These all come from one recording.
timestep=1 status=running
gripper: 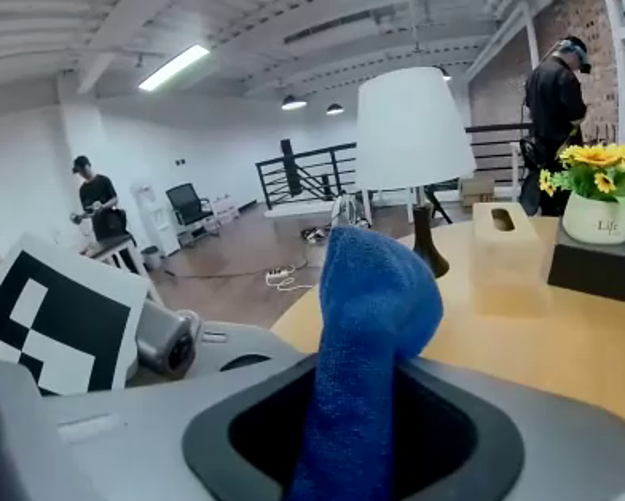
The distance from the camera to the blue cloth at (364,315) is 8.3 cm.
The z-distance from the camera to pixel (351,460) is 7.0 cm.
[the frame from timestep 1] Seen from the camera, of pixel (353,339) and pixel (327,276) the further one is pixel (327,276).
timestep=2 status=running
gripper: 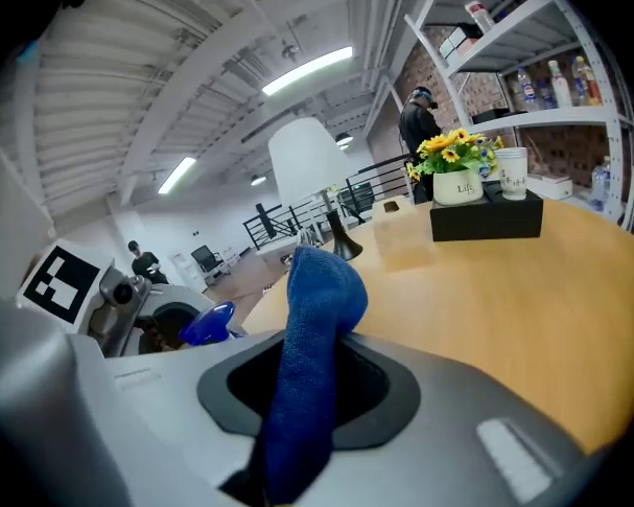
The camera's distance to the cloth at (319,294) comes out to 9.1 cm.
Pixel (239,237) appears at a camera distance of 438.8 cm.
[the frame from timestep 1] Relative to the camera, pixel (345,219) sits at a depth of 260.2 cm.
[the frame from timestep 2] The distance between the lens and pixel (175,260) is 288.6 cm.
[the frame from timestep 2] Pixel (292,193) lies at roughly 32.8 cm from the camera.
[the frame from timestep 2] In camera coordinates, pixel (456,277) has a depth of 21.4 cm.
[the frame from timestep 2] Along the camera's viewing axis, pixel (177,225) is 307.0 cm out.
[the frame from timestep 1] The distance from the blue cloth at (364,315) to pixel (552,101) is 161.2 cm.
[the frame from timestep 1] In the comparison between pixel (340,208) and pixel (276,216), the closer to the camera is pixel (340,208).
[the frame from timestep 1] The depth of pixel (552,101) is 74.9 cm.
